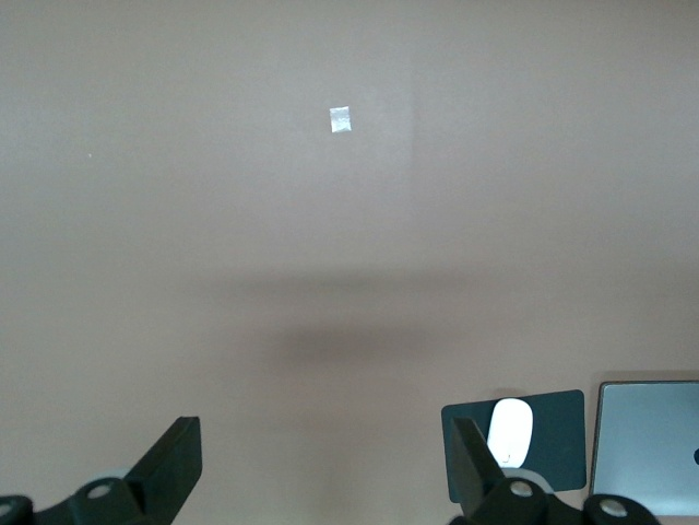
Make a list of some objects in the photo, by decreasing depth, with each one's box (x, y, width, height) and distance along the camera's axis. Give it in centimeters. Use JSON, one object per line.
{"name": "dark mouse pad", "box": [441, 390, 146, 113], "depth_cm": 62.2}
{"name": "silver laptop", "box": [591, 381, 108, 135], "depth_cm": 61.7}
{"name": "white computer mouse", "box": [487, 398, 46, 70], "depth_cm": 60.1}
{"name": "silver tape piece", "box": [330, 106, 22, 27], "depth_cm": 53.6}

